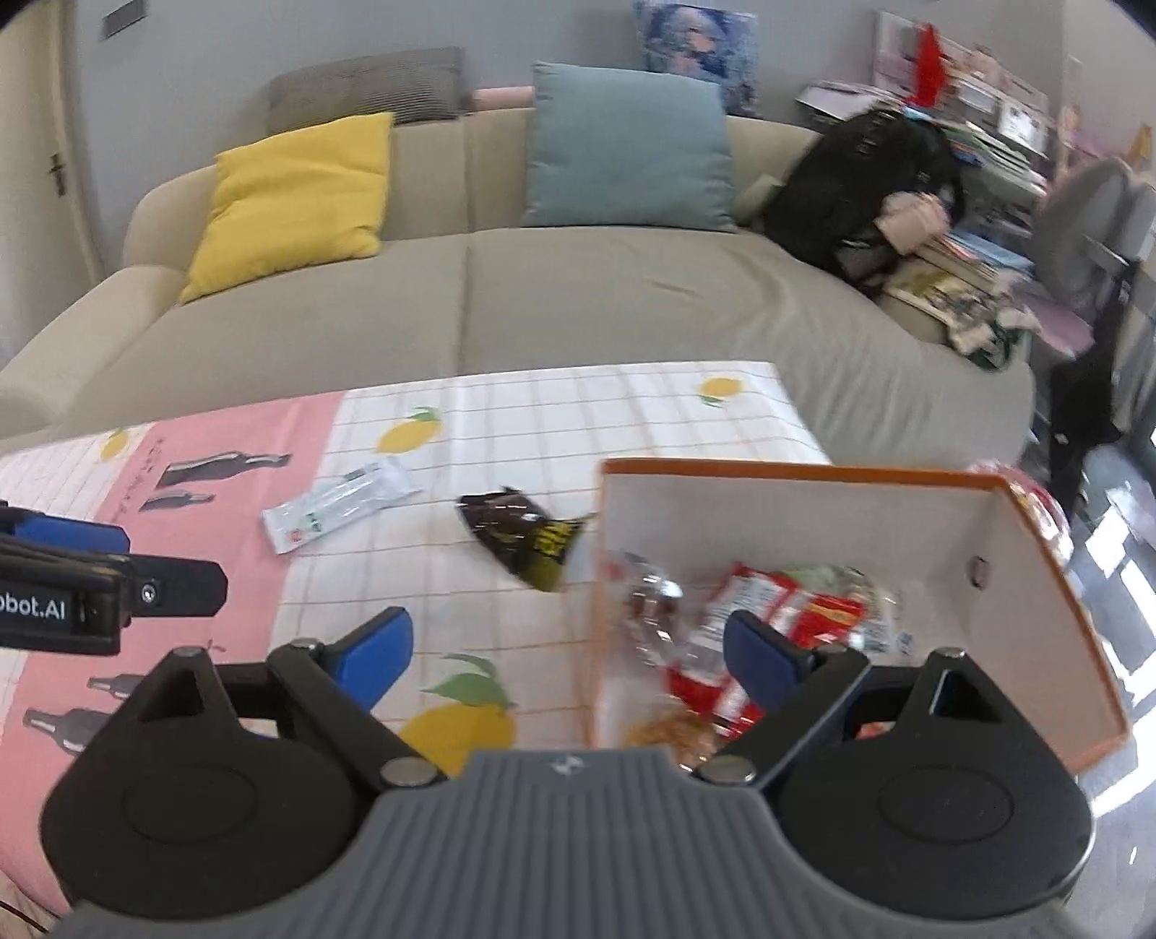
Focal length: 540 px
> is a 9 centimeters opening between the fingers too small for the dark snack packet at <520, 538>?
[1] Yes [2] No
2
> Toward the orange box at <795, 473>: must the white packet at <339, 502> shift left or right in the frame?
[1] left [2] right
2
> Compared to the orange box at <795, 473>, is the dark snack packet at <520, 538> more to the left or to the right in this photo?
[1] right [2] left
2
